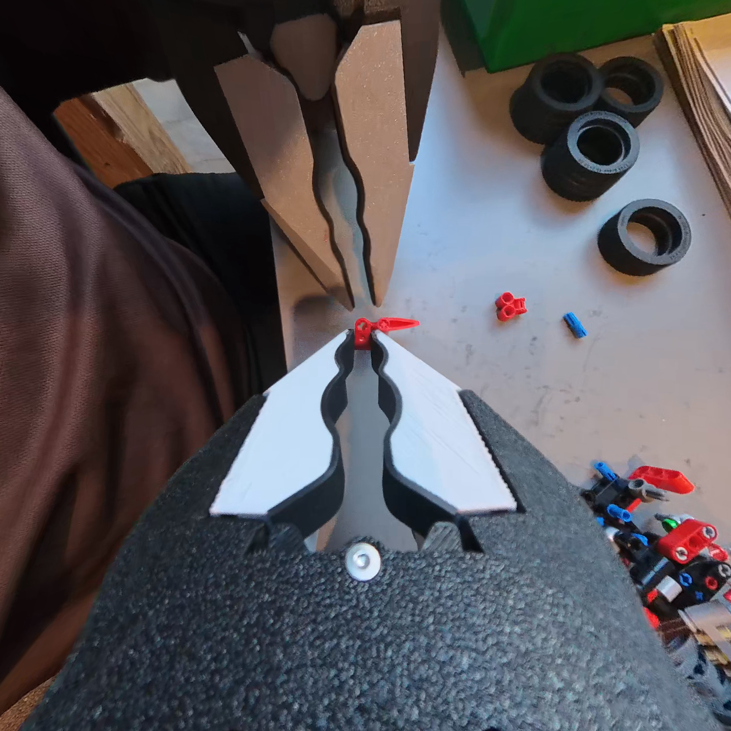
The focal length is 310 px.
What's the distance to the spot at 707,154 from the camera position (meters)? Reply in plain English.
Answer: The z-distance from the camera to the spot at 707,154 is 0.197 m.
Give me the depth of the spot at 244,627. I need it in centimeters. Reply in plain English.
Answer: The spot at 244,627 lies at roughly 4.4 cm from the camera.
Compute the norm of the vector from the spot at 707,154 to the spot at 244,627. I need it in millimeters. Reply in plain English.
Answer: Straight-line distance, the spot at 707,154 to the spot at 244,627: 332 mm.
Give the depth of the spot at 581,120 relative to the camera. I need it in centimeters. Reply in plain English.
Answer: From where the picture was taken, the spot at 581,120 is about 17.7 cm away.
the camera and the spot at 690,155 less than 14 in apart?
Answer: yep
